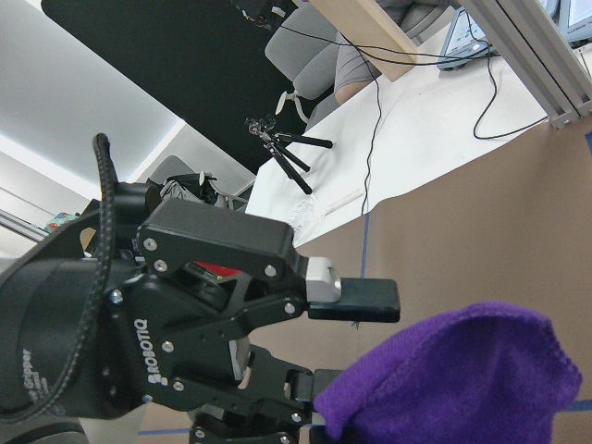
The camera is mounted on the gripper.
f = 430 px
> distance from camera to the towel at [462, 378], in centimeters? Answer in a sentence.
I'd estimate 18.8 cm.
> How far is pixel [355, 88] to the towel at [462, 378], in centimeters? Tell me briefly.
Close to 139.8 cm.
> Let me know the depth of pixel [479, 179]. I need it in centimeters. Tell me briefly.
Depth: 68.3 cm.
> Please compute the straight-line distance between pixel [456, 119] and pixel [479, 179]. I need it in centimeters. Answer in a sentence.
I'd say 34.7 cm.
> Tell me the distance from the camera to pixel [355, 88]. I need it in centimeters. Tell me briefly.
Approximately 147.7 cm.
